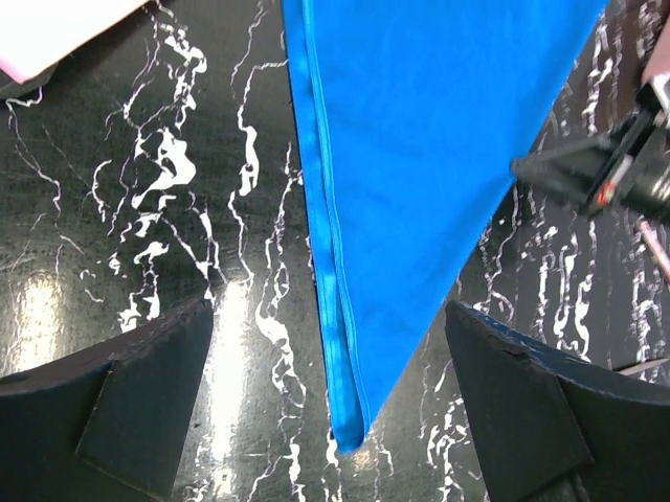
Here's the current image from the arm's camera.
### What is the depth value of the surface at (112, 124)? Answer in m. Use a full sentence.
The depth of the surface at (112, 124) is 0.267 metres.

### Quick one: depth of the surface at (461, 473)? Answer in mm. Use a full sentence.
In this image, the depth of the surface at (461, 473) is roughly 398 millimetres.

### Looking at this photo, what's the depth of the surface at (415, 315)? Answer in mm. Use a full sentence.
The surface at (415, 315) appears at a camera distance of 371 millimetres.

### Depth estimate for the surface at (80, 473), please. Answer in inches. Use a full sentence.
The surface at (80, 473) lies at roughly 2.8 inches from the camera.

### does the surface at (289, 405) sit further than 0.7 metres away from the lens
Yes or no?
no

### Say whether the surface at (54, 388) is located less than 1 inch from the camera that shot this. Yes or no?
no

